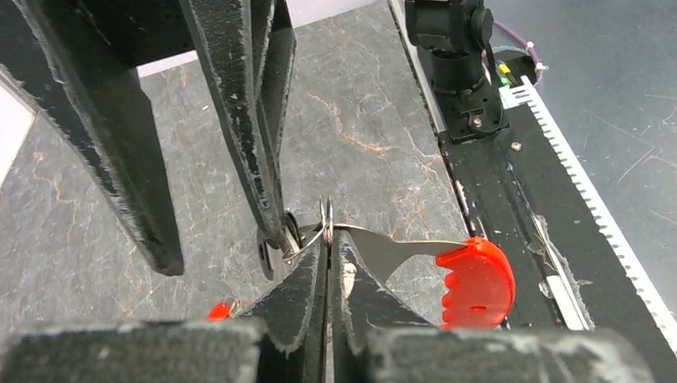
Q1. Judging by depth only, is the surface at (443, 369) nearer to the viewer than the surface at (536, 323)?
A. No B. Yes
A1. B

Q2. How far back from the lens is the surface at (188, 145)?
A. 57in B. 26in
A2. B

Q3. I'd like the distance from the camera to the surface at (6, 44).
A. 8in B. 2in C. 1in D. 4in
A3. D

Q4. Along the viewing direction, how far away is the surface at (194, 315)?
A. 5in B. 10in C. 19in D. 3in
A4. C

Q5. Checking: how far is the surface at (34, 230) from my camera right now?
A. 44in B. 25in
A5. B

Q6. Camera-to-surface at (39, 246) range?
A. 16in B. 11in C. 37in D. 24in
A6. D

